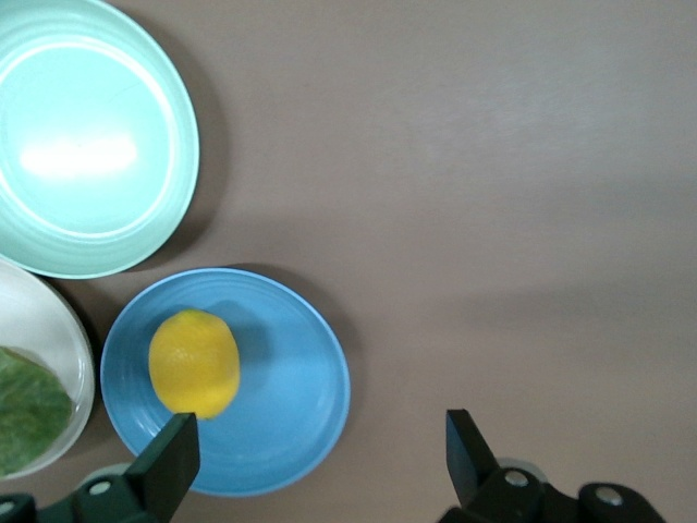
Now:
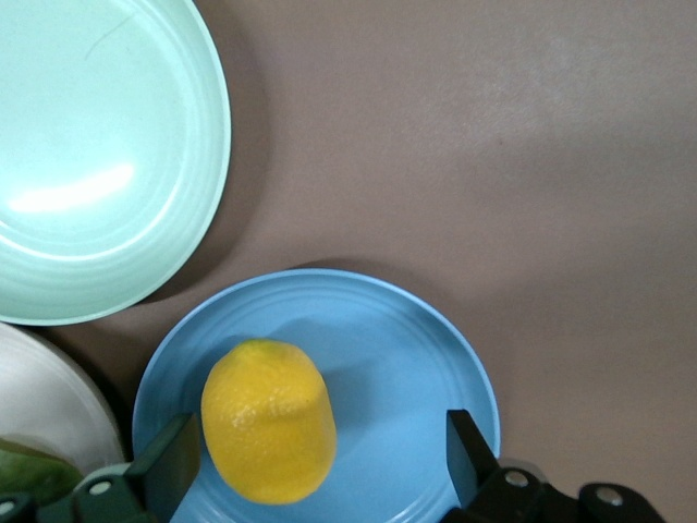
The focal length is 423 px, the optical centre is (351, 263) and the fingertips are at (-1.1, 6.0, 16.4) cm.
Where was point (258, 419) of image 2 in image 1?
[183, 359]
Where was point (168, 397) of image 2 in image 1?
[130, 338]
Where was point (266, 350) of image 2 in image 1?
[198, 317]
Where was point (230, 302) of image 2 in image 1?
[181, 282]
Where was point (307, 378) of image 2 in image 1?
[221, 339]
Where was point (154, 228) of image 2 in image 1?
[138, 223]
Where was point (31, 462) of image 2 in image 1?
[26, 368]
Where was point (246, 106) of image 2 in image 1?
[212, 149]
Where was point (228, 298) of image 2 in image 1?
[180, 279]
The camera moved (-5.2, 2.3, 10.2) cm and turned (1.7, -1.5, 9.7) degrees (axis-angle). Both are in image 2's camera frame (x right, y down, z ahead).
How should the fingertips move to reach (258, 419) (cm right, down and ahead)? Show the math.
Match in image 1: (183, 359)
Lens distortion: small
Corrected for the turn = (183, 359) rotated by (-1.7, 1.5, -9.7) degrees = (214, 397)
Disparity in x = 214 − 258 = -44 px
Pixels from centre = 214 − 351 = -137 px
Depth = (focal length × move right − pixels from centre × move ahead) / disparity = (423 × (-5.2) − (-137) × 10.2) / (-44) = (-2199.6 − (-1397.4)) / (-44) = -802.2 / (-44) = 18.2 cm
Right of the camera = (x − centre x) × depth / focal length = (258 − 351) × 18.2 / 423 = -4.0 cm
Down from the camera = (y − centre y) × depth / focal length = (419 − 263) × 18.2 / 423 = 6.7 cm
Offset = (right, down, depth) − fingertips = (-4.0, 6.7, 18.2) − (-1.1, 6.0, 16.4) = (-2.9, 0.7, 1.8) cm
Between the fingers? no
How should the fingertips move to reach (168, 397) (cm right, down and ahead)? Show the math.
Match in image 1: (130, 338)
Lens distortion: small
Corrected for the turn = (130, 338) rotated by (-1.7, 1.5, -9.7) degrees = (159, 385)
Disparity in y = 385 − 397 = -12 px
Pixels from centre = 385 − 263 = 122 px
Depth = (focal length × move down − pixels from centre × move ahead) / disparity = (423 × 2.3 − 122 × 10.2) / (-12) = (972.9 − 1244.4) / (-12) = -271.5 / (-12) = 22.6 cm
Right of the camera = (x − centre x) × depth / focal length = (168 − 351) × 22.6 / 423 = -9.8 cm
Down from the camera = (y − centre y) × depth / focal length = (397 − 263) × 22.6 / 423 = 7.2 cm
Offset = (right, down, depth) − fingertips = (-9.8, 7.2, 22.6) − (-1.1, 6.0, 16.4) = (-8.7, 1.2, 6.2) cm
Between the fingers? no
